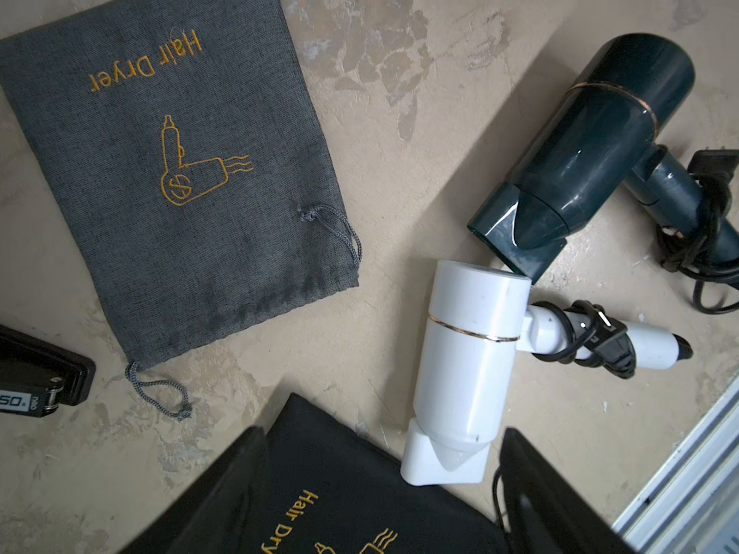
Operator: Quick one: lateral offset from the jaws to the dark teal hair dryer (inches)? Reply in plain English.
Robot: 5.4 in to the right, roughly.
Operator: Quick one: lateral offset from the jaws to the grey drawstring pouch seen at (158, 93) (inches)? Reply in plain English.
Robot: 6.7 in to the left, roughly.
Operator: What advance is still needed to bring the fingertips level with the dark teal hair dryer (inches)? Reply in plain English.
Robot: Around 5.9 in to go.
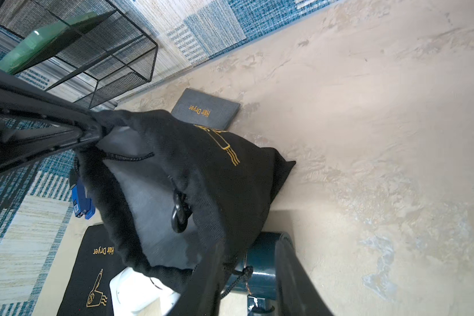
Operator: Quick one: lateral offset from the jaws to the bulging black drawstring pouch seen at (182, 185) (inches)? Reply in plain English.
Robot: 2.0 in to the left, roughly.
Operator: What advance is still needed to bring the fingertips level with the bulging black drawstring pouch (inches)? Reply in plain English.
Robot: Around 2.1 in to go.
